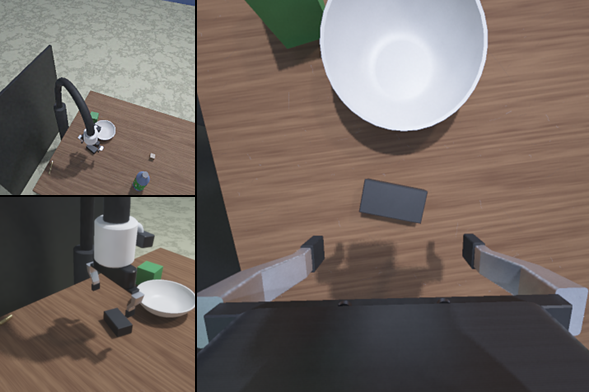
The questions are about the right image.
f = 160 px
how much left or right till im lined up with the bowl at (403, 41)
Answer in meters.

The off-center distance of the bowl at (403, 41) from the gripper centerline is 0.012 m to the right.

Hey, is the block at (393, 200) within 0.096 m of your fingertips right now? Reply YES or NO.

YES

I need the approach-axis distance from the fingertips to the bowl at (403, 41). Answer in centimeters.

The remaining forward travel before the fingers are even with the bowl at (403, 41) is 8.1 cm.

